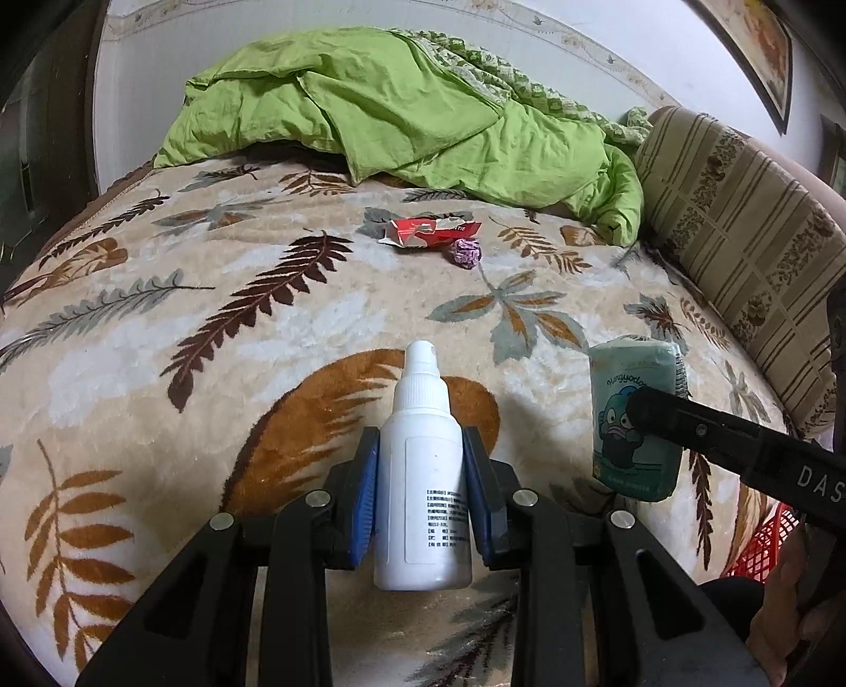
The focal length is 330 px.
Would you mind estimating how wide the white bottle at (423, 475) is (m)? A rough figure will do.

0.03 m.

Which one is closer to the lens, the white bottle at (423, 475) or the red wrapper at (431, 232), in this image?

The white bottle.

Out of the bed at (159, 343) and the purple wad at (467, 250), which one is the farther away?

The purple wad.

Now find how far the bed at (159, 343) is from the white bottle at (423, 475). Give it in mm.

196 mm.

